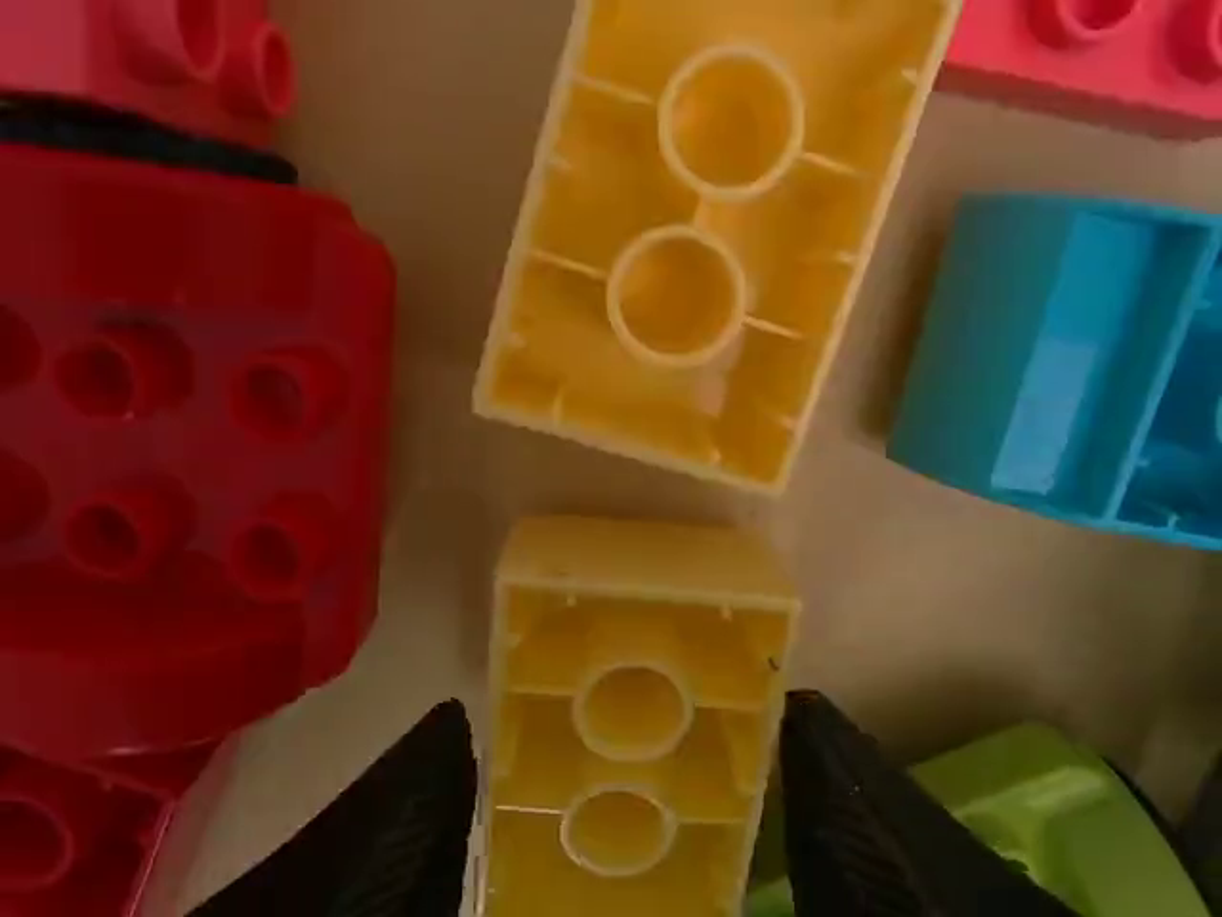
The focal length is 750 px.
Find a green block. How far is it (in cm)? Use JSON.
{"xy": [1049, 822], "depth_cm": 9.7}
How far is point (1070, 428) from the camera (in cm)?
8.0
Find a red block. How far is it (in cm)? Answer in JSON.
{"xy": [1127, 50], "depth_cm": 8.0}
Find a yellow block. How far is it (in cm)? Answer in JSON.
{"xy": [638, 574], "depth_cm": 8.2}
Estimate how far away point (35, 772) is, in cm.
8.4
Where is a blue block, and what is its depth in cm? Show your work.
Location: (1062, 363)
Edge pixels: (1050, 517), (1108, 199)
Apparent size = sqrt((1108 - 1050)^2 + (517 - 199)^2) = 323 px
Physical size: about 3.3 cm
Depth = focal length * physical size / apparent size = 750 * 3.3 / 323 = 7.7 cm
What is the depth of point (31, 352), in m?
0.069
